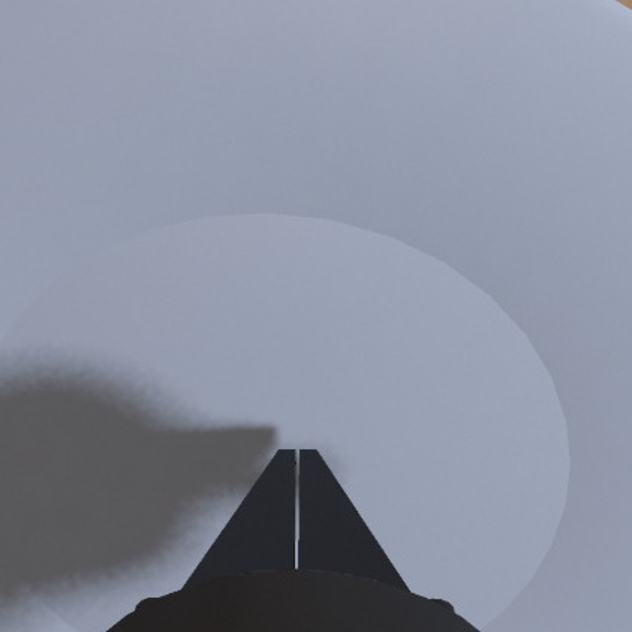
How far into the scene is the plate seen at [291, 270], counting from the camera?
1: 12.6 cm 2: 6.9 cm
1: 12.6 cm
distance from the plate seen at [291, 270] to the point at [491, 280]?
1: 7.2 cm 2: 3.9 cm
2: 3.9 cm
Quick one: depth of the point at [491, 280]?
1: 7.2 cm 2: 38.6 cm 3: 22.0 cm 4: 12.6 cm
4: 12.6 cm
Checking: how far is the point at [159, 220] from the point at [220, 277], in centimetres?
1.6 cm
